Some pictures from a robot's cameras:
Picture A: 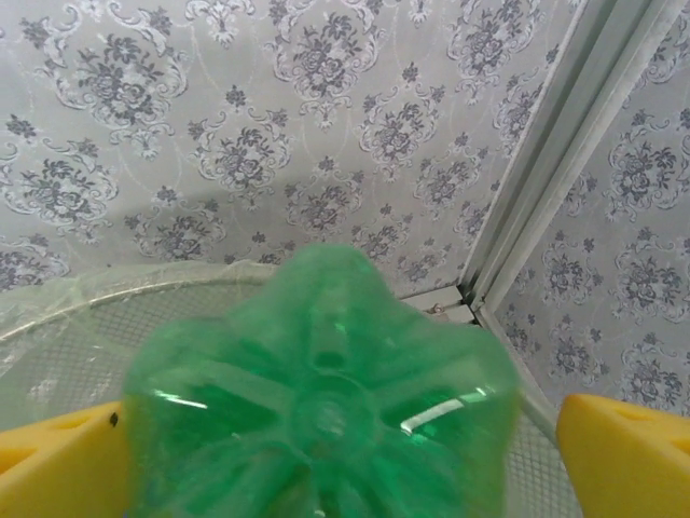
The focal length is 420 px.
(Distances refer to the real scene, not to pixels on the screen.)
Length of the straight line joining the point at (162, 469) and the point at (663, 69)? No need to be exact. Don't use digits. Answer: three hundred fifty-four millimetres
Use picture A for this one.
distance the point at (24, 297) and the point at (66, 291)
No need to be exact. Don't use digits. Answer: fourteen millimetres
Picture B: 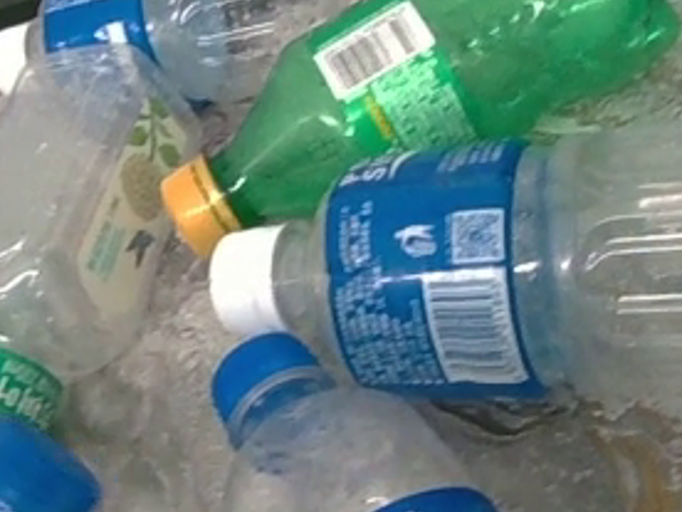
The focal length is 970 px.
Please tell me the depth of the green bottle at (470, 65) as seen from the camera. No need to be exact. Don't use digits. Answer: two hundred sixty-one millimetres
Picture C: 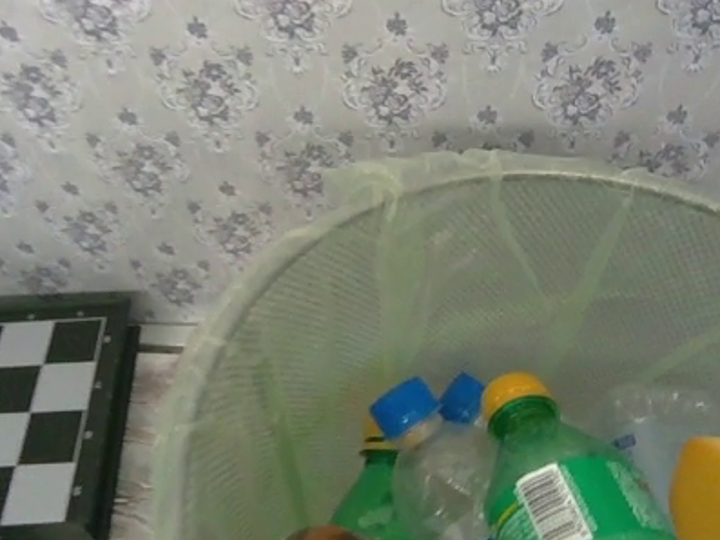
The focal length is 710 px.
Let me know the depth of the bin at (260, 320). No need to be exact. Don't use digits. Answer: two hundred sixty-seven millimetres
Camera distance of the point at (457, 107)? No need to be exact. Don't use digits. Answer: four hundred forty millimetres
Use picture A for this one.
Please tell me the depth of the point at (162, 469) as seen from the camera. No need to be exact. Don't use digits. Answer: eighty-five millimetres
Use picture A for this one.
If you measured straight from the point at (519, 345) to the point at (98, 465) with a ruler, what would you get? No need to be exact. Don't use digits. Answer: four hundred ninety-nine millimetres
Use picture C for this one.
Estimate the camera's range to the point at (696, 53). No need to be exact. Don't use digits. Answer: four hundred eight millimetres
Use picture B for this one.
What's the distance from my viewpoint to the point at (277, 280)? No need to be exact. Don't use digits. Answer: two hundred fifty-three millimetres
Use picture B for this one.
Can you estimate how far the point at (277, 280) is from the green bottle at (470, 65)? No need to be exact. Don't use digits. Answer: seventy-eight millimetres
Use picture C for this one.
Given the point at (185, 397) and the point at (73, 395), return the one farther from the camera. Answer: the point at (73, 395)
